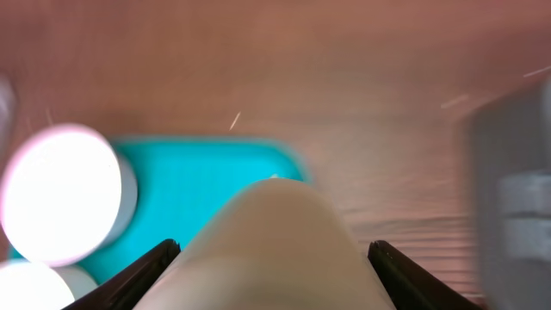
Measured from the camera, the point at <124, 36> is 33 cm away.
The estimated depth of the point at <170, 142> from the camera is 30 cm.
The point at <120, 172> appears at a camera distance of 25 cm.
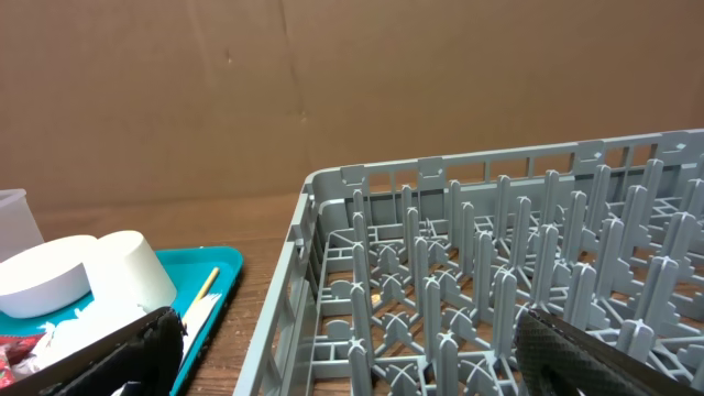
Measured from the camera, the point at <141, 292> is 37 cm away.
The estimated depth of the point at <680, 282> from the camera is 32 cm.
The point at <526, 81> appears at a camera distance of 54 cm.
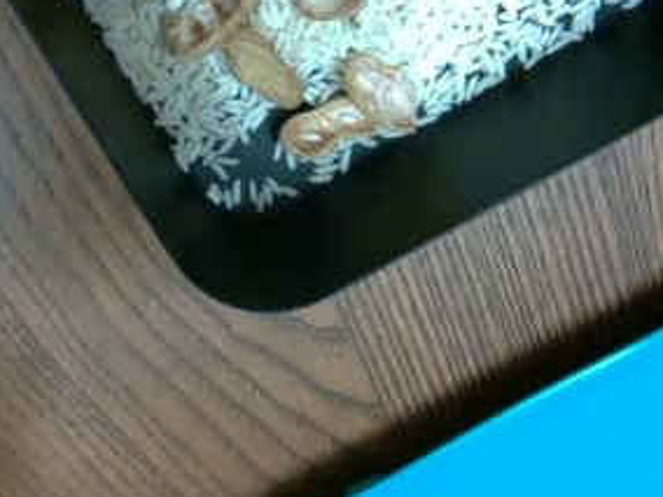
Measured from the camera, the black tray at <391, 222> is 18 cm away.
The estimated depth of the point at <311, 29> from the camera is 18 cm.
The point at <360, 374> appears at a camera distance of 23 cm.
